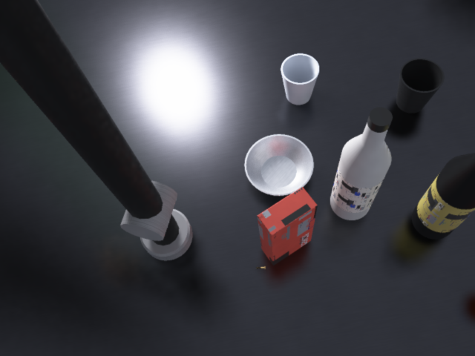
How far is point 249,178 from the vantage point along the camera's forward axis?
2.893 feet

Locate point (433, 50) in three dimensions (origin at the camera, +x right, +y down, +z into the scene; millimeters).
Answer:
(436, -284, 1018)

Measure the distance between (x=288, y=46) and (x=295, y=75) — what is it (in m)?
0.114

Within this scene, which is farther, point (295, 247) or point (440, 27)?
point (440, 27)

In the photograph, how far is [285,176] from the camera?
91.3 cm

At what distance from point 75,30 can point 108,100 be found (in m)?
0.241

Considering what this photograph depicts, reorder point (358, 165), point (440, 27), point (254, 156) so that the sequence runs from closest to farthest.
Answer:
point (358, 165) → point (254, 156) → point (440, 27)

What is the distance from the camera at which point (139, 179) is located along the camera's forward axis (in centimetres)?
62.3

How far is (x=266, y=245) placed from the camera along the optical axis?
774mm

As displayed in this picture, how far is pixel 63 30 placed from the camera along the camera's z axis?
1.138 meters

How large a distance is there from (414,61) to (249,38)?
14.91 inches

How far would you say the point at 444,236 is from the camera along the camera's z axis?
83.0 centimetres

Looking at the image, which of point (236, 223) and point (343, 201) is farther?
point (236, 223)

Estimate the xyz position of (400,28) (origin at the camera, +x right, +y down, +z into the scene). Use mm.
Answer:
(374, -343, 1051)

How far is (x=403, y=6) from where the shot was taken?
1078mm

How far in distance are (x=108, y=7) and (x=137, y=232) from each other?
0.682 meters

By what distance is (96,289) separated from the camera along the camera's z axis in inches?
33.54
